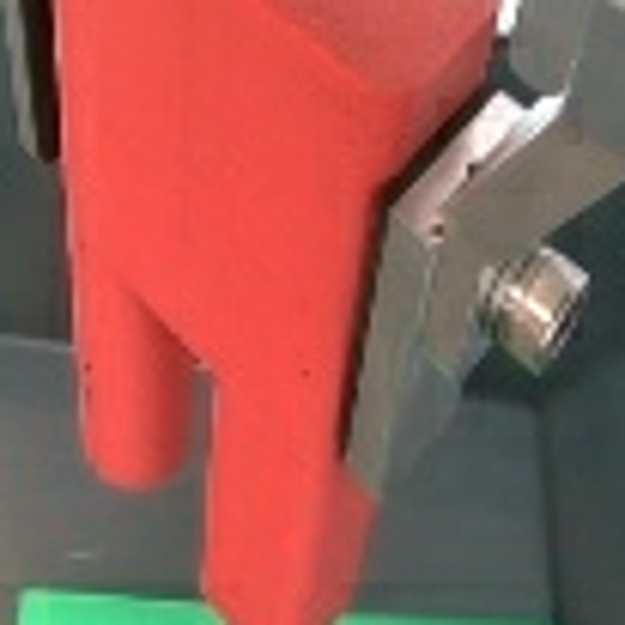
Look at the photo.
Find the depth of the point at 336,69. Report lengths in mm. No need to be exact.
105

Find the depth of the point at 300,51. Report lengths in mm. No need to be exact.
107

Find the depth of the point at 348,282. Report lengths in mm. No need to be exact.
117

